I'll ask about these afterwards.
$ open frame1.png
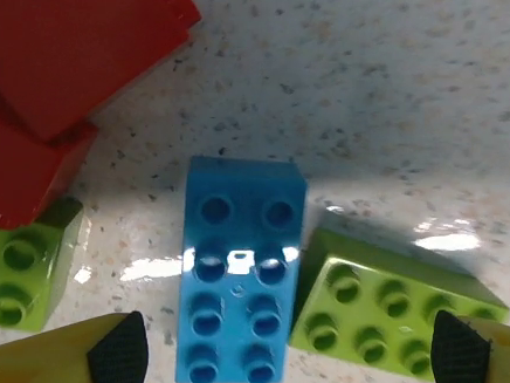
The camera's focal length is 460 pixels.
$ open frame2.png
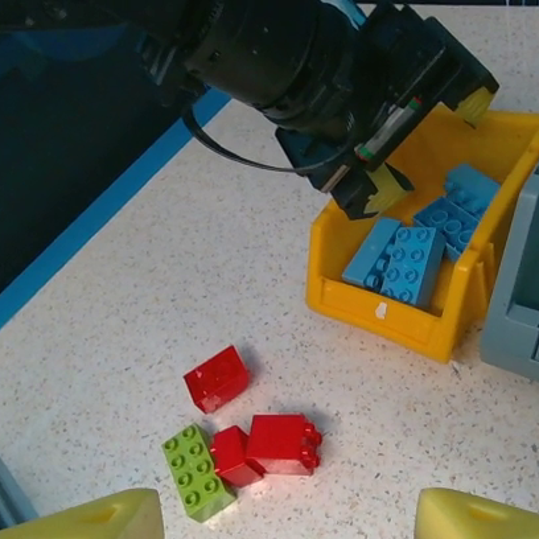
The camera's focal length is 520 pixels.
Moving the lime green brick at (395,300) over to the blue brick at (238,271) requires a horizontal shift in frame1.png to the left.
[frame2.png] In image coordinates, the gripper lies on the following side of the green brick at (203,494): right.
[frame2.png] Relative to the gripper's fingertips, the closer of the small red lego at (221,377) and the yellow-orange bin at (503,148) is the small red lego.
